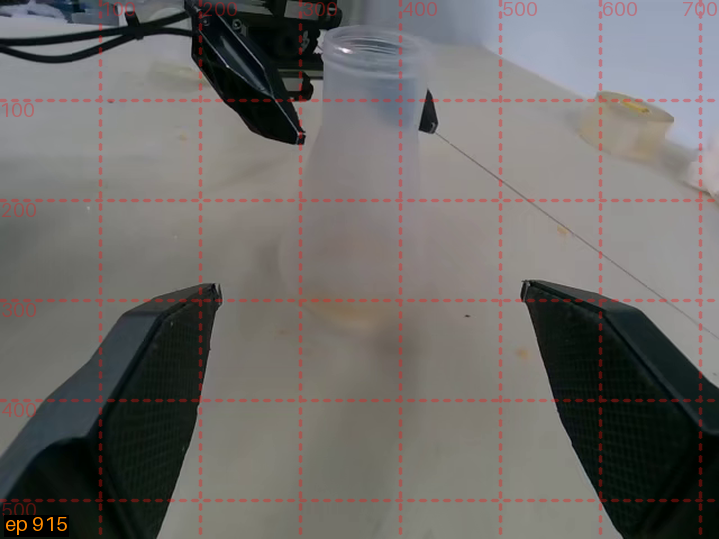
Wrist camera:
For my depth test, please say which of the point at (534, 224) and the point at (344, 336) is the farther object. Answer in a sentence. Between the point at (534, 224) and the point at (344, 336), the object deeper in the scene is the point at (534, 224).
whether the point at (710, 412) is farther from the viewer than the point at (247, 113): no
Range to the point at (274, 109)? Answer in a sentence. In this image, the depth of the point at (274, 109) is roughly 7.3 inches.
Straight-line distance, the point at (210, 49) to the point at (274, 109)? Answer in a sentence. The actual distance between the point at (210, 49) and the point at (274, 109) is close to 1.5 inches.
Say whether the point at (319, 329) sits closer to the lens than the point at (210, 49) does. no
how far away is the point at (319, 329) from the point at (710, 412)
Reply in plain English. Straight-line distance, the point at (710, 412) to the point at (319, 329): 7.5 inches.
